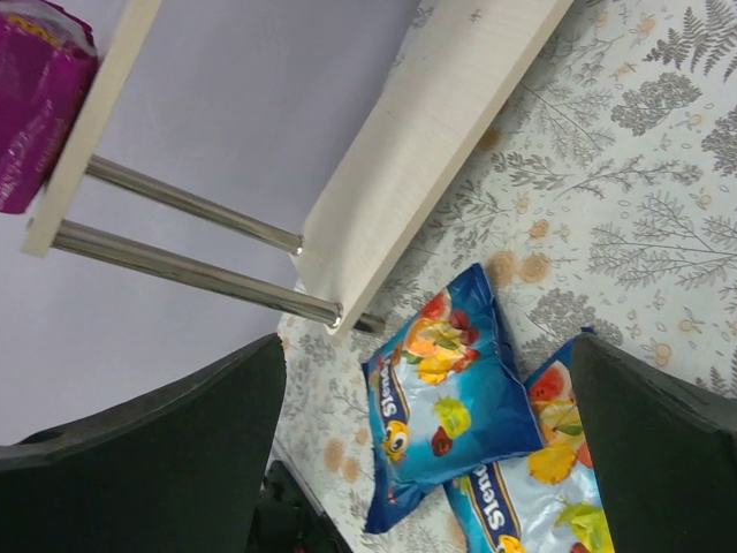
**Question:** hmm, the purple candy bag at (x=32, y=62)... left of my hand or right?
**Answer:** Left.

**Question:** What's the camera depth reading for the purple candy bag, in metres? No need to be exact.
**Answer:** About 0.32m.

